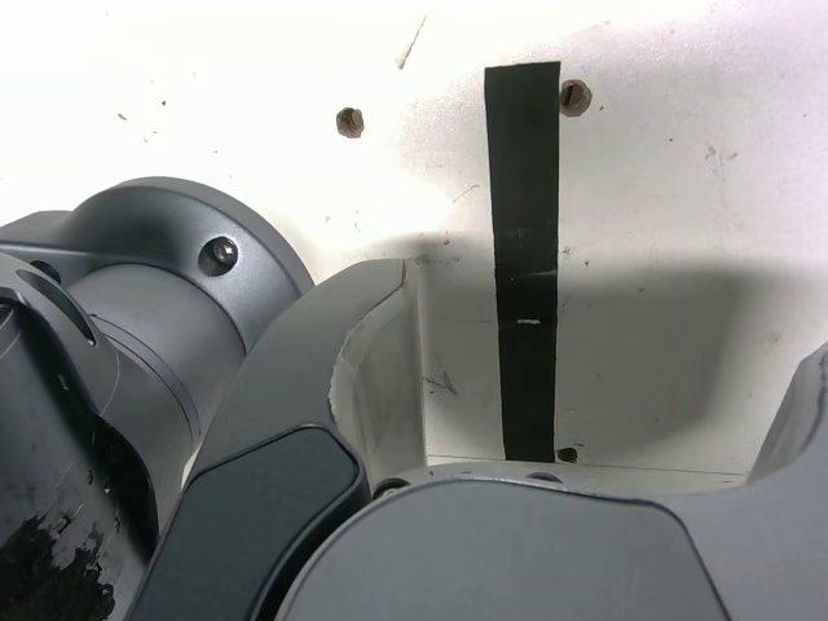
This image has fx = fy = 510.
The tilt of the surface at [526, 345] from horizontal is 0°.
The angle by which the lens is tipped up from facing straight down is 33°.
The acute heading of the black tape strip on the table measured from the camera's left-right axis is 82°.
